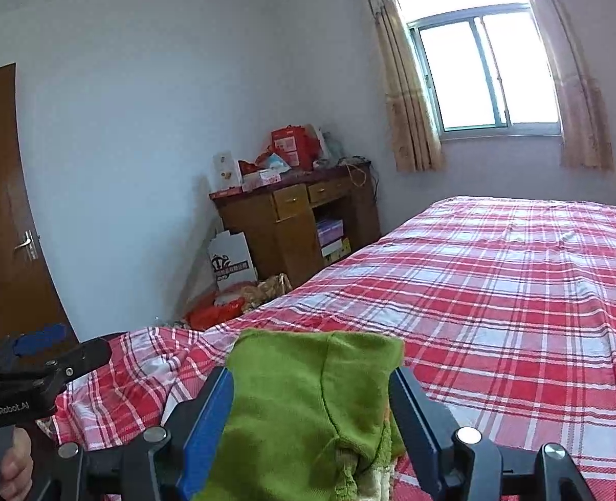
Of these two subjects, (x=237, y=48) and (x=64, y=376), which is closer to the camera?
(x=64, y=376)

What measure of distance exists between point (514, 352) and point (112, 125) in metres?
2.072

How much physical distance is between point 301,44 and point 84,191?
224.7 centimetres

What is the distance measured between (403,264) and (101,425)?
64.1 centimetres

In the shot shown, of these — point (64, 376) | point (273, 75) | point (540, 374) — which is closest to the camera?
point (64, 376)

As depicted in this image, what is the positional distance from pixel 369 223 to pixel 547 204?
5.140 feet

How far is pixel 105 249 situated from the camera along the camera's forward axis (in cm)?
153.8

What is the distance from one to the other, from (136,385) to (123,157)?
1.663 metres

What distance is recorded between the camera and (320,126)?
2687mm

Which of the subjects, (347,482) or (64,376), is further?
(347,482)

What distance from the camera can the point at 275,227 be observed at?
71.08 inches

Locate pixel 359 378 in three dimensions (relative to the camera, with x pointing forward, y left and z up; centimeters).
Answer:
(29.1, -5.2, -12.6)

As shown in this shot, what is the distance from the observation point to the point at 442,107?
80.90 inches

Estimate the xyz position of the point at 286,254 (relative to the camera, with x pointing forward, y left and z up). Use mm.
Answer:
(1848, 127, -22)

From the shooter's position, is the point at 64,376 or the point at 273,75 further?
the point at 273,75

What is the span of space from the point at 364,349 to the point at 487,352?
167 millimetres

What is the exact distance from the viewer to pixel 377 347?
1.080 feet

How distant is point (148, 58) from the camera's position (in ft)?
5.330

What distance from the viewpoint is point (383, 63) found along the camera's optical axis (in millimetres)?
2035

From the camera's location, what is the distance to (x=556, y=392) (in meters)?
0.232

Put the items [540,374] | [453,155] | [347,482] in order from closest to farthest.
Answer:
[347,482] → [540,374] → [453,155]

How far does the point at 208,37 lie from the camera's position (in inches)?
76.26

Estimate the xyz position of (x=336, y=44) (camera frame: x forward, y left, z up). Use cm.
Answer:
(231.0, -24.0, 180.8)
